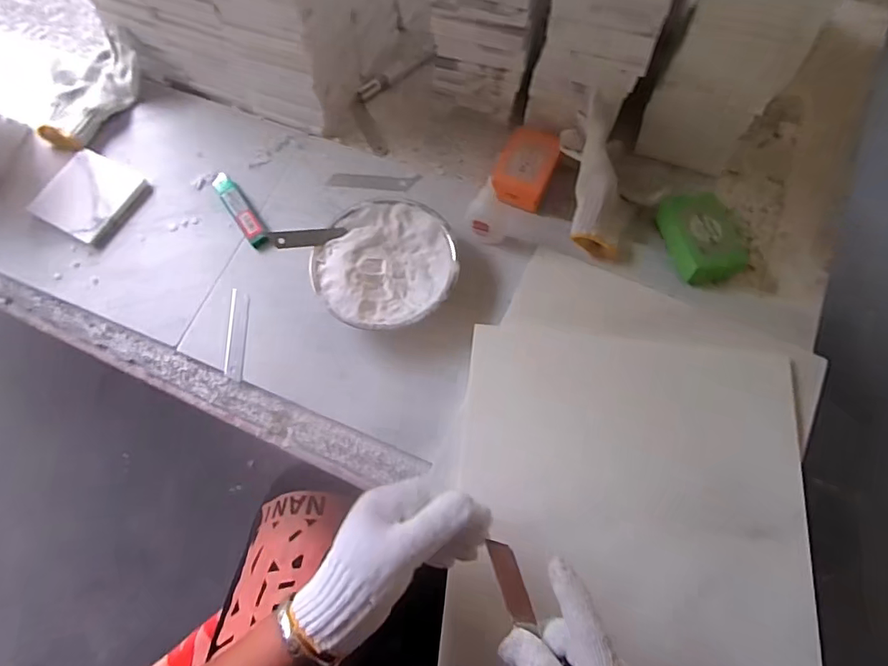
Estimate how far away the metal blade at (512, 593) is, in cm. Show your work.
Edges: (497, 541), (526, 629)
Actual size ≈ 6.6 cm
Size in pixels = √((526 - 497)² + (629 - 541)²) = 93 px
Focal length ≈ 500 px
Distance from the camera = focal length × actual size / size in pixels = 500 × 6.6 / 93 = 35.5 cm
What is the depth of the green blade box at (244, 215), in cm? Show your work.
Edges: (217, 174), (264, 244)
Actual size ≈ 9.8 cm
Size in pixels = √((264 - 217)² + (244 - 174)²) = 84 px
Distance from the camera = focal length × actual size / size in pixels = 500 × 9.8 / 84 = 58.3 cm
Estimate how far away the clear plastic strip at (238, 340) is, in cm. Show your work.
Edges: (242, 291), (231, 379)
Actual size ≈ 9.5 cm
Size in pixels = √((242 - 231)² + (379 - 291)²) = 89 px
Distance from the camera = focal length × actual size / size in pixels = 500 × 9.5 / 89 = 53.4 cm
